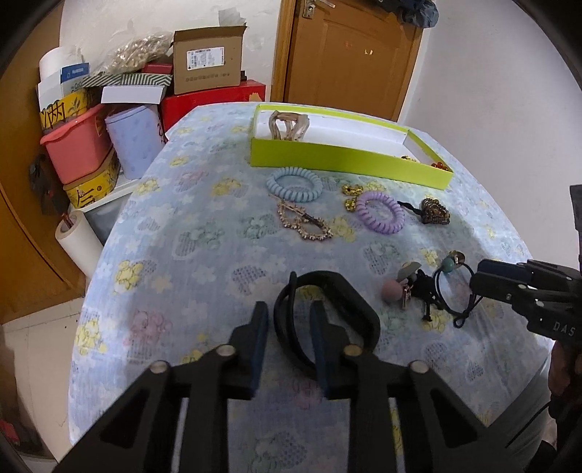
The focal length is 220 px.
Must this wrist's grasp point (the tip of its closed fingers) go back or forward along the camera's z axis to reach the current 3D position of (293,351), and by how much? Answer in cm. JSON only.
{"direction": "back", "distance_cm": 2.0}

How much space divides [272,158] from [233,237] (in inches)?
4.30

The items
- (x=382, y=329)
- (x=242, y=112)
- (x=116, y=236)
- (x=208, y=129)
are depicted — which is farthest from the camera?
(x=242, y=112)

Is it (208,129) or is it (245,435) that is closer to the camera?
(245,435)

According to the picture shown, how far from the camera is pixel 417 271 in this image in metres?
0.144

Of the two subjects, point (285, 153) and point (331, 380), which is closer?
point (331, 380)

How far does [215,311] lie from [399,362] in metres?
0.118

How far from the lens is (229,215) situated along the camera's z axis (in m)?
0.177

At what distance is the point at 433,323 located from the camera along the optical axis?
133mm

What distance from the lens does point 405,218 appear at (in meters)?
0.204

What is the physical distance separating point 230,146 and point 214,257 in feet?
0.572

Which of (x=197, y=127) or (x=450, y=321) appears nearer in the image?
(x=450, y=321)

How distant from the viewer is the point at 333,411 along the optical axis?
9.5 centimetres

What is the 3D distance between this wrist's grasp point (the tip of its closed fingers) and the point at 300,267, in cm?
3.3

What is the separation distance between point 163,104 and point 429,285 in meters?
0.855

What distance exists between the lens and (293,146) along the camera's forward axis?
21.3 cm

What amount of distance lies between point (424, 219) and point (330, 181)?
10.9cm

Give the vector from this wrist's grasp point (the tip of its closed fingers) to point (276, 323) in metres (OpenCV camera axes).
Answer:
(-0.006, 0.007, -0.010)

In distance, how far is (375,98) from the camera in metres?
1.031

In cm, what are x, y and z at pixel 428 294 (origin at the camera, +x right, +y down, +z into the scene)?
(10.4, 3.3, 13.9)

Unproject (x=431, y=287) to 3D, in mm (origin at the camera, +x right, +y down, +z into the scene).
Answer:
(106, 28, 139)

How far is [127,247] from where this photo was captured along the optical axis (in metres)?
0.145

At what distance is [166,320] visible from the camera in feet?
0.384

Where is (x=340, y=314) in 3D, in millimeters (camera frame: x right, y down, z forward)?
(33, 41, 132)

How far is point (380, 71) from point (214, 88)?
37.16 inches

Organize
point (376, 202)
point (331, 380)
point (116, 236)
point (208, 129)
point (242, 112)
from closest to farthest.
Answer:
1. point (331, 380)
2. point (116, 236)
3. point (376, 202)
4. point (208, 129)
5. point (242, 112)

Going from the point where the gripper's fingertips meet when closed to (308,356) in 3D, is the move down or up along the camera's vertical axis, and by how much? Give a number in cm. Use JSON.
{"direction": "down", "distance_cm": 2.5}
